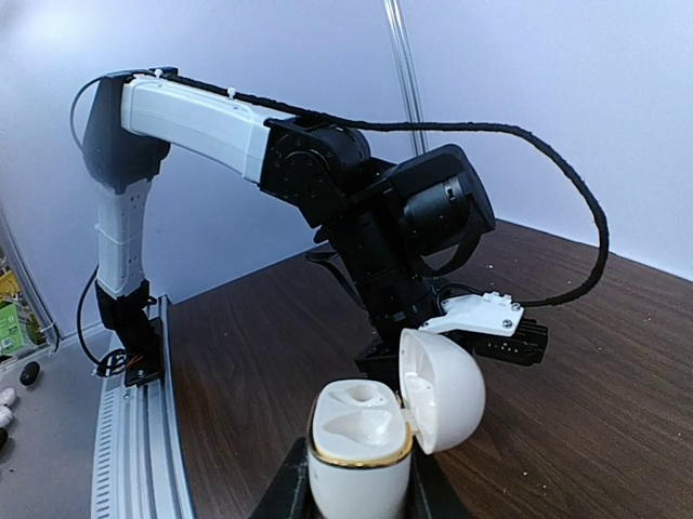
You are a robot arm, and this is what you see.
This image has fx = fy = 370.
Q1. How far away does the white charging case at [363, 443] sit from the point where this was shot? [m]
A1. 0.070

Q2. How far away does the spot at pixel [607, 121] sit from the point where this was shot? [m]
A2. 0.473

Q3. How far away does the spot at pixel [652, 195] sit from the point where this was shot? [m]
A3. 0.443

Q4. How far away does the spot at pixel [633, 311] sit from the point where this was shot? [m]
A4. 0.387

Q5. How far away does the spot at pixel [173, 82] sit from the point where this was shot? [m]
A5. 0.294

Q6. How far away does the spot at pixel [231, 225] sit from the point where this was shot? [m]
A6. 0.774

